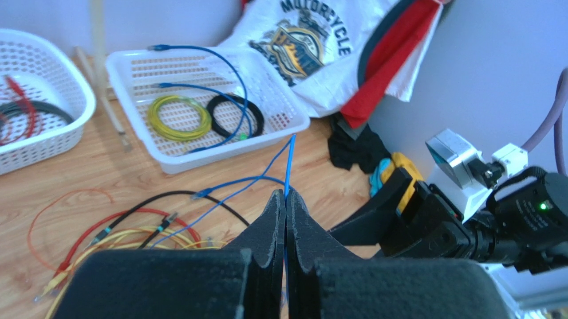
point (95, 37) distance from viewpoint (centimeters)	46
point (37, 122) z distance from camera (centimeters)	49
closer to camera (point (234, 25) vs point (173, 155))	point (173, 155)
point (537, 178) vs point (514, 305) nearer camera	point (537, 178)
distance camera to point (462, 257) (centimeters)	23
